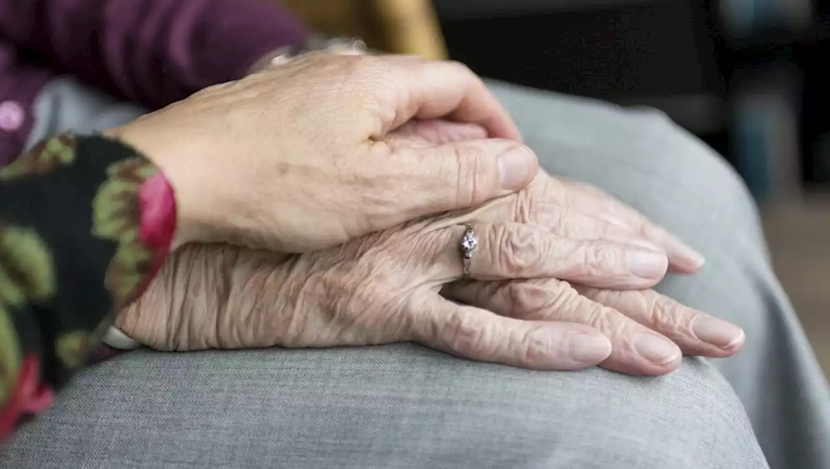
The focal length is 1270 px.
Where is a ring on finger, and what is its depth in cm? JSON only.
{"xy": [467, 246], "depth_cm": 43.5}
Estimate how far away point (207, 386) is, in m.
0.411
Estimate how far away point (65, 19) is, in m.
0.528
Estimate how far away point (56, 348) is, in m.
0.363
